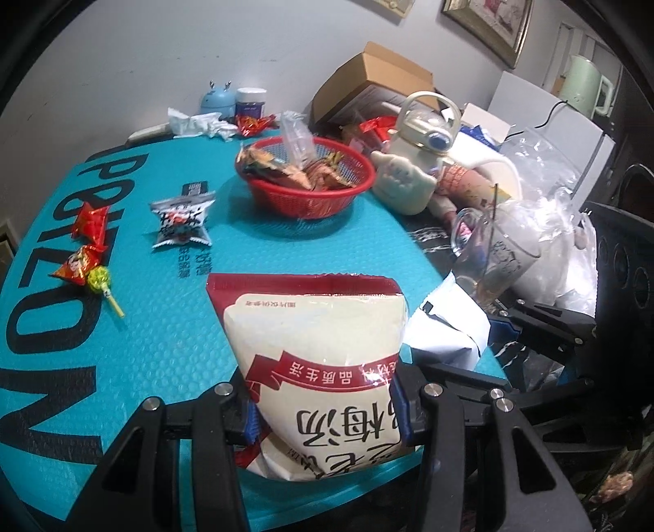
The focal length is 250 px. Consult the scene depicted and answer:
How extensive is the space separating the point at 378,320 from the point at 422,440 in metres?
0.05

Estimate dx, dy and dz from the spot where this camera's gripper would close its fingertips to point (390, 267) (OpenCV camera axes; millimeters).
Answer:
(75, -46, 151)

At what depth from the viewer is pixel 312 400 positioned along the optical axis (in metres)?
0.07

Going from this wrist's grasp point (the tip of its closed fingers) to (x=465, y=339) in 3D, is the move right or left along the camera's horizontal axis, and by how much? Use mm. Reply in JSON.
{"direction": "right", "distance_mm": 73}

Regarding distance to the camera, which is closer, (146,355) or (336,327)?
(336,327)

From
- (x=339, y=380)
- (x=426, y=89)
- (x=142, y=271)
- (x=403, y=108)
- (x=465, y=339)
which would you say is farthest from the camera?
(x=426, y=89)

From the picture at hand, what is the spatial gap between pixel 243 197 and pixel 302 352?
0.962ft

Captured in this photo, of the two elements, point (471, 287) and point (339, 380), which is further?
point (471, 287)

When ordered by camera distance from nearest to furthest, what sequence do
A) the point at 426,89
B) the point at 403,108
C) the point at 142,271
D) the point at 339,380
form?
the point at 339,380, the point at 142,271, the point at 403,108, the point at 426,89

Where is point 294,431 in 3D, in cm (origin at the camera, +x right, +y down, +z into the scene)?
(-1.0, 4.8, 6.7)

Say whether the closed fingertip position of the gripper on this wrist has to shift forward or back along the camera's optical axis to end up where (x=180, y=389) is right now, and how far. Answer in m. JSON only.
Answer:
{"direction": "forward", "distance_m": 0.020}

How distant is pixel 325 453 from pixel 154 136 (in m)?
0.64

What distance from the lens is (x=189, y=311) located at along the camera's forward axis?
7.66 inches

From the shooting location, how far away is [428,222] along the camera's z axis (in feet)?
1.28

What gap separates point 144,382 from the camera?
144mm

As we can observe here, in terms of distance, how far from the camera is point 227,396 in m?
0.07

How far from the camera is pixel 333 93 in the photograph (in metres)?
0.47

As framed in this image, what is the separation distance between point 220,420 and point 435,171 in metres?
0.36

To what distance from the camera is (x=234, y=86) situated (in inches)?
17.73

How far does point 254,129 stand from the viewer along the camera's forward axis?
1.476 ft

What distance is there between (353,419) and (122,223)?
1.110ft

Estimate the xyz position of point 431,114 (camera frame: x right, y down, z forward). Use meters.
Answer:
(0.156, -0.241, 0.292)

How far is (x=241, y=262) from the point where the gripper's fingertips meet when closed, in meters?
0.15

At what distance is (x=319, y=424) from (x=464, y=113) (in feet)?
2.37

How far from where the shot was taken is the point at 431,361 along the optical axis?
0.11 m

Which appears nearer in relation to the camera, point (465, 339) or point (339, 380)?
point (339, 380)

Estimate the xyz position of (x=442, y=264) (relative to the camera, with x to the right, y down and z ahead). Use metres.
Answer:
(0.161, -0.017, 0.321)
